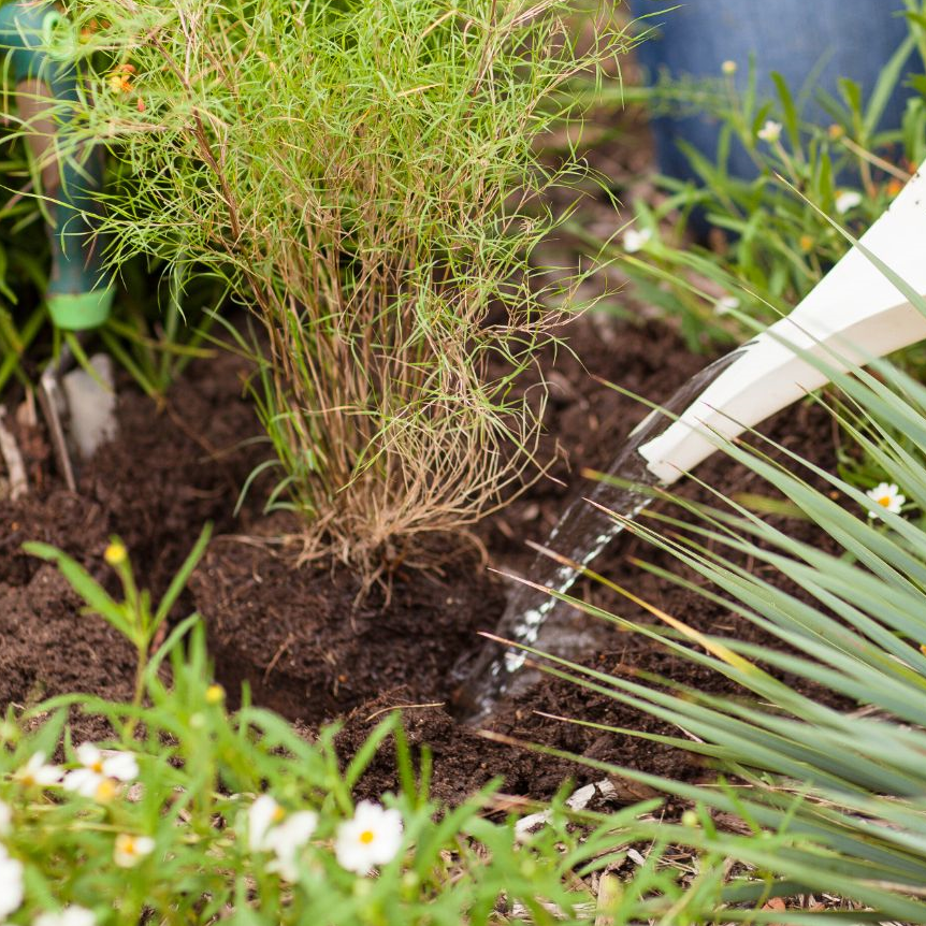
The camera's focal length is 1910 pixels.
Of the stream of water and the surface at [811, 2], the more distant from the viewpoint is the surface at [811, 2].
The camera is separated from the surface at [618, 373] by 100.4 cm.
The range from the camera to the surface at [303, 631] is 83.2 cm.
